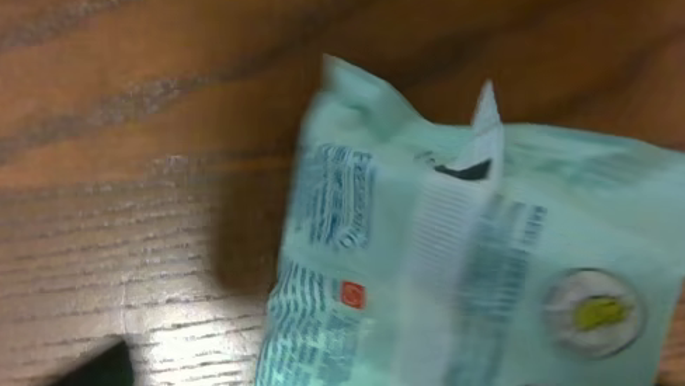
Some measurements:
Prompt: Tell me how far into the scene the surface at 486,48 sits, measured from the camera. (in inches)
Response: 4.5 in

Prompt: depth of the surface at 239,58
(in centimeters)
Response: 11.3 cm

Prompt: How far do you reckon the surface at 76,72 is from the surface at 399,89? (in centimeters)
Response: 8.0 cm

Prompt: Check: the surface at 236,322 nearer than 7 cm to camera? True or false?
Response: False

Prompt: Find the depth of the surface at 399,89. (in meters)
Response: 0.115 m

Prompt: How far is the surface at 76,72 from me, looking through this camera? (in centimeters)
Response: 11.3 cm

